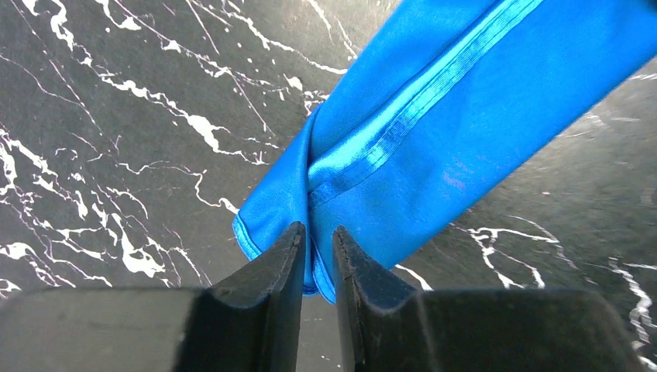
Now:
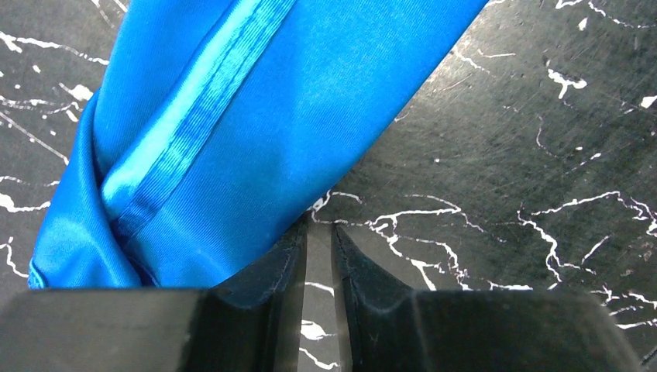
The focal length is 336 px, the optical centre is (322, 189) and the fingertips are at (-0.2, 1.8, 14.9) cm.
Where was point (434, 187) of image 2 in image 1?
[537, 215]
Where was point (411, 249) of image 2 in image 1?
[503, 265]
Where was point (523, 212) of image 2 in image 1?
[617, 260]
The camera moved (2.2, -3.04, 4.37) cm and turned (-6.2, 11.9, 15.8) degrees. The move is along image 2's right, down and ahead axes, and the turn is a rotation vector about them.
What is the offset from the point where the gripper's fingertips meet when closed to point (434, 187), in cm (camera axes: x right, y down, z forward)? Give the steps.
Match in image 1: (537, 215)
Lens distortion: small
Corrected for the turn = (537, 215) rotated by (6.2, -11.9, -15.8) degrees = (445, 133)
Disparity in y = 133 - 187 = -54 px
Pixels from centre = 133 - 189 = -56 px
Depth = (focal length * move down - pixels from centre * move ahead) / disparity = (336 * (-3.04) - (-56) * 4.37) / (-54) = (-1021.44 - (-244.72)) / (-54) = -776.72 / (-54) = 14.4 cm
Right of the camera = (x - centre x) * depth / focal length = (434 - 322) * 14.4 / 336 = 4.8 cm
Down from the camera = (y - centre y) * depth / focal length = (187 - 189) * 14.4 / 336 = -0.1 cm
From the fingertips = (right, down, depth) - fingertips = (4.8, -0.1, 14.4) - (-0.2, 1.8, 14.9) = (5.0, -1.9, -0.5) cm
Would the fingertips close on that exact spot? no
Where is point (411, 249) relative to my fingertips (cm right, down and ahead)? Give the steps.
Match in image 1: (503, 265)
Lens distortion: small
Corrected for the turn = (503, 265) rotated by (6.2, -11.9, -15.8) degrees = (428, 185)
Disparity in y = 185 - 249 = -64 px
Pixels from centre = 185 - 189 = -4 px
Depth = (focal length * move down - pixels from centre * move ahead) / disparity = (336 * (-3.04) - (-4) * 4.37) / (-64) = (-1021.44 - (-17.48)) / (-64) = -1003.96 / (-64) = 15.7 cm
Right of the camera = (x - centre x) * depth / focal length = (411 - 322) * 15.7 / 336 = 4.2 cm
Down from the camera = (y - centre y) * depth / focal length = (249 - 189) * 15.7 / 336 = 2.8 cm
From the fingertips = (right, down, depth) - fingertips = (4.2, 2.8, 15.7) - (-0.2, 1.8, 14.9) = (4.4, 1.0, 0.8) cm
Would the fingertips close on that exact spot? maybe
